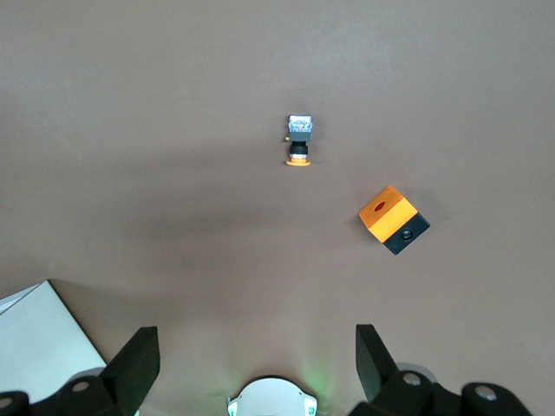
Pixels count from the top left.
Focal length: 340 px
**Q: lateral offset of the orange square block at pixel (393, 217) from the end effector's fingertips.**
Right by 184 mm.

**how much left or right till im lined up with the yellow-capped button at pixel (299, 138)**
Right by 45 mm.

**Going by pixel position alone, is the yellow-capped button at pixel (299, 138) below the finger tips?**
No.

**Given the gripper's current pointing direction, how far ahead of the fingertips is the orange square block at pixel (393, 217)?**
337 mm.

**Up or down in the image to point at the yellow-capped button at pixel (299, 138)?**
Up.

